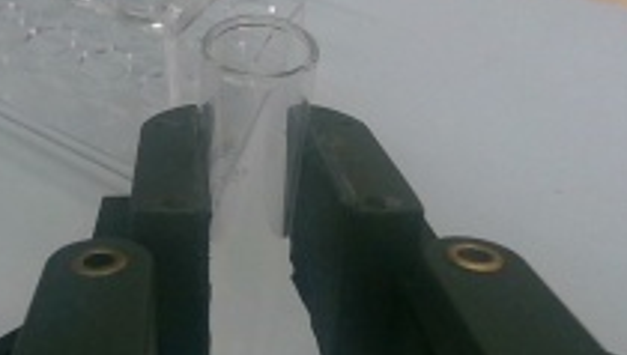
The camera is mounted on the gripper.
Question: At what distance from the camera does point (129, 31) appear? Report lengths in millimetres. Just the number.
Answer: 178

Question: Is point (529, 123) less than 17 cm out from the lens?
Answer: No.

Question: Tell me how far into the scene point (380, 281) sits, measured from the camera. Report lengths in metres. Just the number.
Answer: 0.083

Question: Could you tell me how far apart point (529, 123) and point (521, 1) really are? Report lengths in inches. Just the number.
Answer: 3.1

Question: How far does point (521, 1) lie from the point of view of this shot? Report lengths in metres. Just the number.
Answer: 0.304

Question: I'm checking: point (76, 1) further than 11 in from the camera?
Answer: No.

